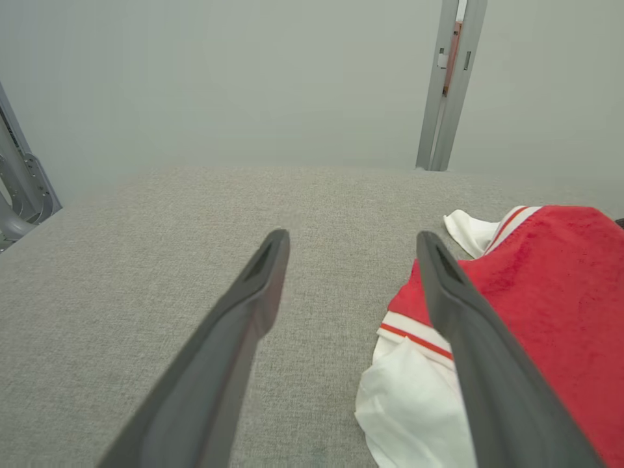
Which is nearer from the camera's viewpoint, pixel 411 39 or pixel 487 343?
pixel 487 343

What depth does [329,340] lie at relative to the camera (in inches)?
8.45

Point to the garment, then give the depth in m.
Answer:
(564, 293), 0.175 m

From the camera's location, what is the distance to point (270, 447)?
0.564ft

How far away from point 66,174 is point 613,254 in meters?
1.100

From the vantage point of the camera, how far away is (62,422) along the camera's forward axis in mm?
187

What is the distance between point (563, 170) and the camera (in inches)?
27.24

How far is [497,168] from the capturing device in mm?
711

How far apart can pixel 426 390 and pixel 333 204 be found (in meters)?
0.226

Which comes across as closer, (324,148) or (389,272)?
(389,272)

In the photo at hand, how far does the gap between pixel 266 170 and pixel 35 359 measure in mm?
305

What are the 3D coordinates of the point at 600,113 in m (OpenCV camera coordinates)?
(0.630, -0.264, 0.610)

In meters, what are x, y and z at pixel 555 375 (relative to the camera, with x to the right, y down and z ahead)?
(0.130, 0.077, 0.157)

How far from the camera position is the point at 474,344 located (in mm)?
67

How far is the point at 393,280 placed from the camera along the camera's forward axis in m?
0.253

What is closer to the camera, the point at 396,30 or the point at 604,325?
the point at 604,325

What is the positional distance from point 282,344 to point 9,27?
0.922 m

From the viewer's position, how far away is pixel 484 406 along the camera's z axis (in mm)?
59
